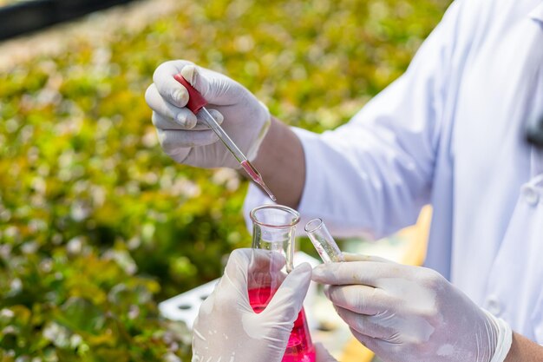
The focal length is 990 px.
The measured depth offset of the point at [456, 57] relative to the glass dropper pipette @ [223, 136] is 6.8 in.
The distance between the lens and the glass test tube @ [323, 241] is 31.4 in.
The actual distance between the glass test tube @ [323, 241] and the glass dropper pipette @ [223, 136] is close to 5.4 in.
